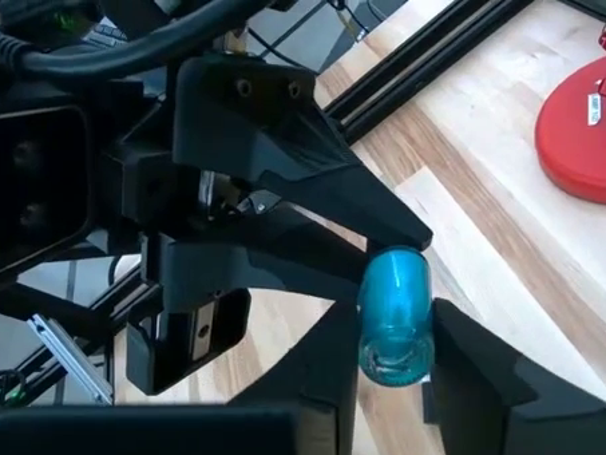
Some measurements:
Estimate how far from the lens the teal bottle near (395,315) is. 9.4 cm
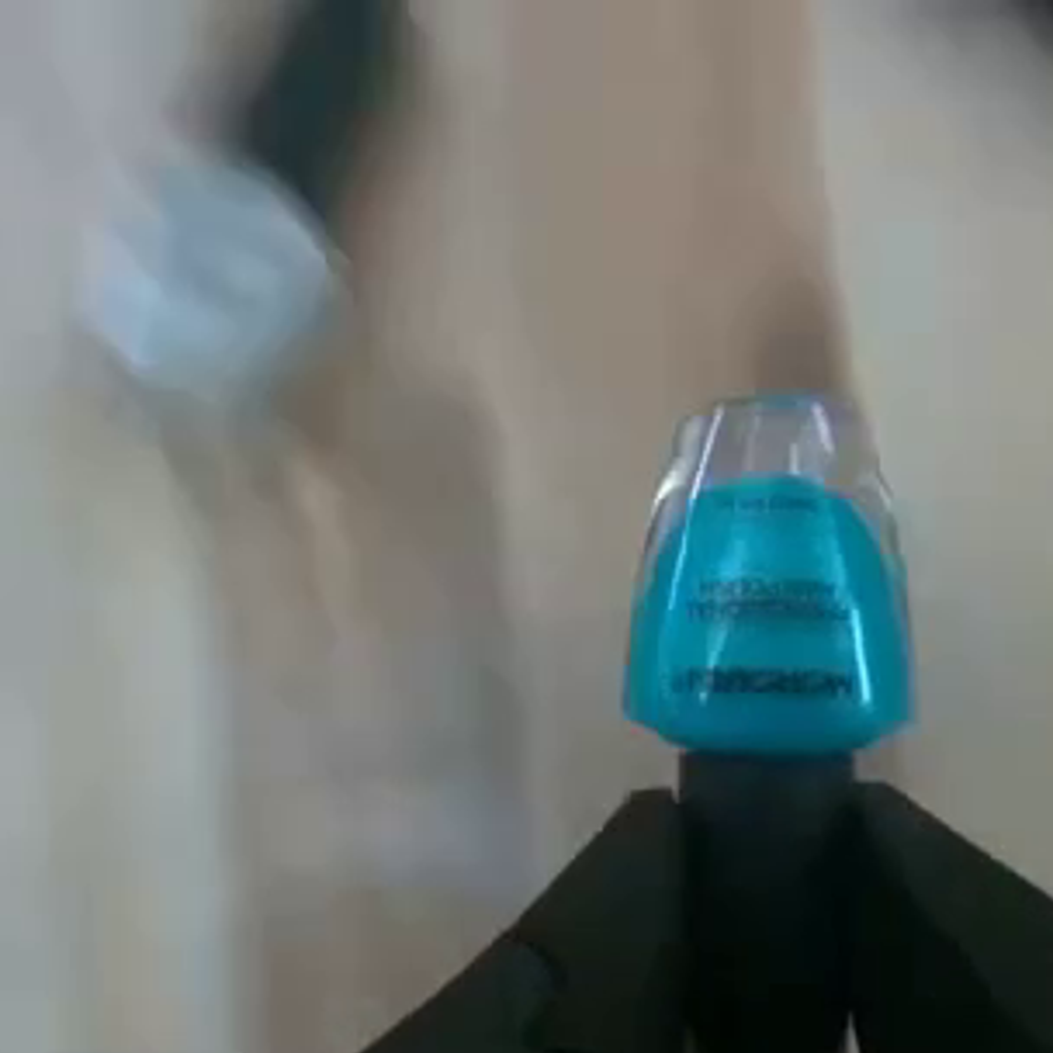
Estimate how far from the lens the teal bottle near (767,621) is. 9.5 cm
